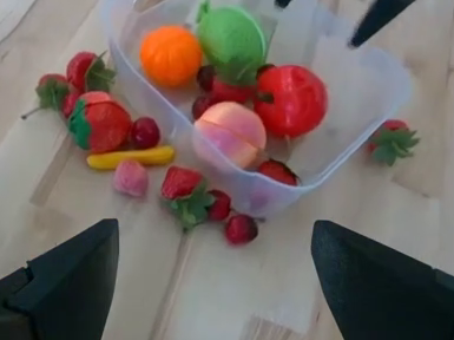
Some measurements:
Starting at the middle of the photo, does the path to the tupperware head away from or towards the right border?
Towards.
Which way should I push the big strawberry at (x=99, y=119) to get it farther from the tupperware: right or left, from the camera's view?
Left.
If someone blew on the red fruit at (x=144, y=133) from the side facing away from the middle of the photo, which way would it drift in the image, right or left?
Right.
